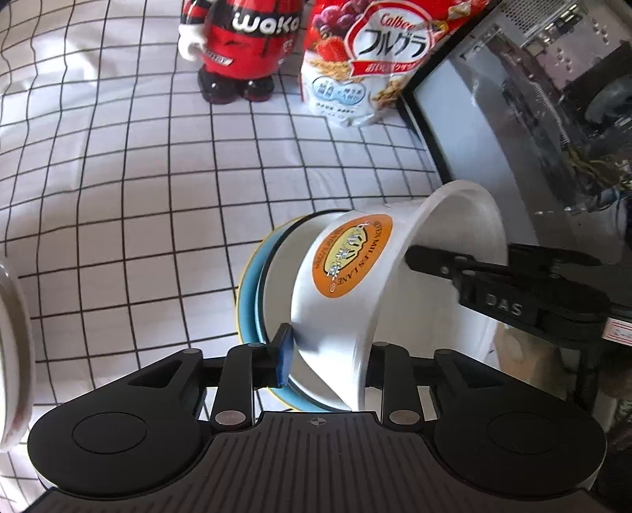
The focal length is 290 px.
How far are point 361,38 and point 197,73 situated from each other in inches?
8.11

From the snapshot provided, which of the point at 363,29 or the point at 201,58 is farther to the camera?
the point at 201,58

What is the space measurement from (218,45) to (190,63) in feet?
0.331

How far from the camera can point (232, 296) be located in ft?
0.822

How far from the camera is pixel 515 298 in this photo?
0.393ft

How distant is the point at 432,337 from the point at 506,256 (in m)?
0.068

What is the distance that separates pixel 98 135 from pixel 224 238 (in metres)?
0.192

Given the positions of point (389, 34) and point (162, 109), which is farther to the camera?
point (162, 109)

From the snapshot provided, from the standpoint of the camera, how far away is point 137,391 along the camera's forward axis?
2.42 inches

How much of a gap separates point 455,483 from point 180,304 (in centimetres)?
23.9

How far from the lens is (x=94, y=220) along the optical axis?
214 millimetres

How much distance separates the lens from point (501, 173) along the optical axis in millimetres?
285

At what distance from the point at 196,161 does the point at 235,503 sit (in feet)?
0.962

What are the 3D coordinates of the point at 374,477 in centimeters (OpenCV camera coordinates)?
(1.0, 4.0, 4.2)

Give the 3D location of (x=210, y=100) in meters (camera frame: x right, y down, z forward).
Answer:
(-0.123, -0.185, 0.287)

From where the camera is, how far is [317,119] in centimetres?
34.4

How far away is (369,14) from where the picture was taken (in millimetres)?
205

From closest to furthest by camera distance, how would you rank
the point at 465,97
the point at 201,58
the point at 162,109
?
the point at 201,58 → the point at 162,109 → the point at 465,97

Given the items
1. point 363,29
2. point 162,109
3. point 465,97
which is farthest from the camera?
point 465,97

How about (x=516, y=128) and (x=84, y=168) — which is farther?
(x=516, y=128)

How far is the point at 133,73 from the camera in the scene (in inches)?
9.44

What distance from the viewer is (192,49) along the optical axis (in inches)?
7.87

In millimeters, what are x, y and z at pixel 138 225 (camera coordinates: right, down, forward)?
(-162, -32, 232)
